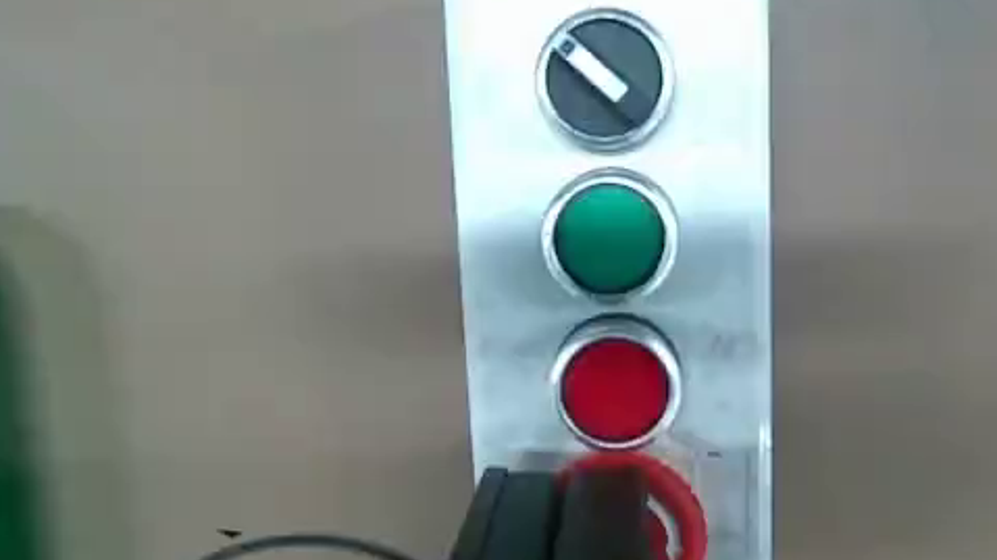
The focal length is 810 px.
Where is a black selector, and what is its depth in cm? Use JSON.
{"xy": [604, 78], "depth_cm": 16.3}
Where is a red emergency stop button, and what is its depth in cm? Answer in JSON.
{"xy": [617, 384], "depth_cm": 17.5}
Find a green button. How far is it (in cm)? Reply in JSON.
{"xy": [610, 232], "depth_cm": 17.3}
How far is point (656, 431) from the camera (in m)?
0.176
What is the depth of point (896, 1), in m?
0.235
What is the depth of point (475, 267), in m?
0.183
